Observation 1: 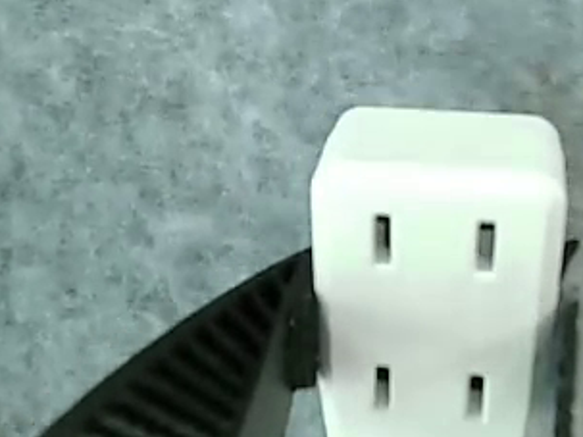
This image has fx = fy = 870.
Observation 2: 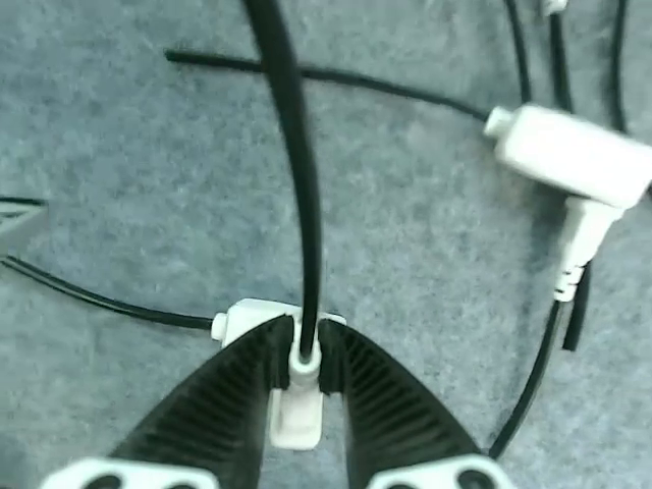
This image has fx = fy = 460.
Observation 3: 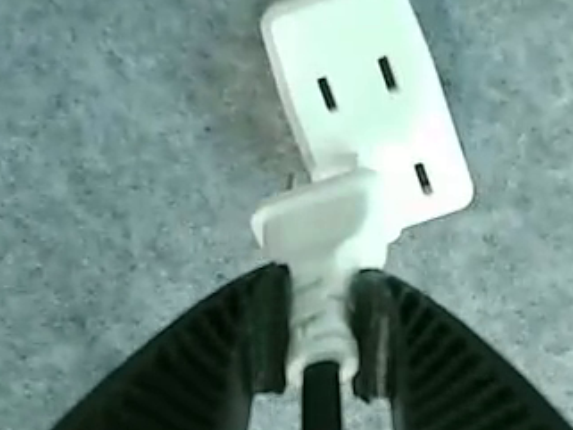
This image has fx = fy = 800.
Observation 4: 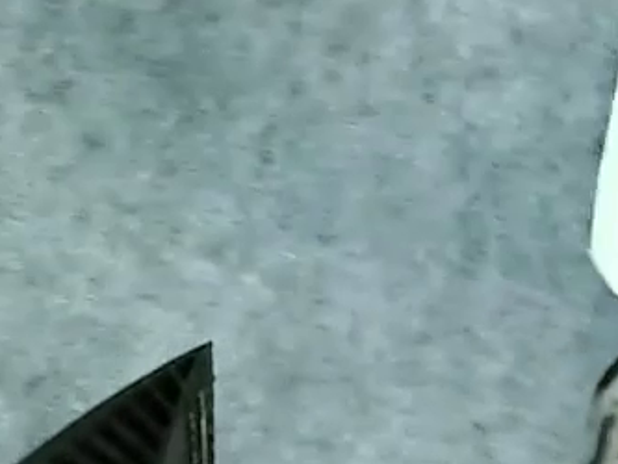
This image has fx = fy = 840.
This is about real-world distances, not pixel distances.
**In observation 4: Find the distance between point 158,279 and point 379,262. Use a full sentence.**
The 3D distance between point 158,279 and point 379,262 comes to 4.7 cm.

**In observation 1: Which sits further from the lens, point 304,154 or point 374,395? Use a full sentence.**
Measured from the camera, the farther of point 374,395 and point 304,154 is point 304,154.

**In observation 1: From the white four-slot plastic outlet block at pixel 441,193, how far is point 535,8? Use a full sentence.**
The segment joining the white four-slot plastic outlet block at pixel 441,193 and point 535,8 has a length of 3.8 cm.

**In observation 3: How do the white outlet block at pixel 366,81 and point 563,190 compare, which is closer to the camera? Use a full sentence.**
Of the white outlet block at pixel 366,81 and point 563,190, the one in front from the camera's view is the white outlet block at pixel 366,81.

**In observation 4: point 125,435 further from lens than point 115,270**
no

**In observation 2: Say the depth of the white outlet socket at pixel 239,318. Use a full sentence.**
By my estimate, the white outlet socket at pixel 239,318 is 18.7 cm from the camera.

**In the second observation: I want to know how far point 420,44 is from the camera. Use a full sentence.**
Along the camera's viewing axis, point 420,44 is 18.0 cm out.

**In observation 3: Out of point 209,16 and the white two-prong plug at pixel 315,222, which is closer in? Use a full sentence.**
Comparing how far point 209,16 and the white two-prong plug at pixel 315,222 are from the camera, the nearer is the white two-prong plug at pixel 315,222.

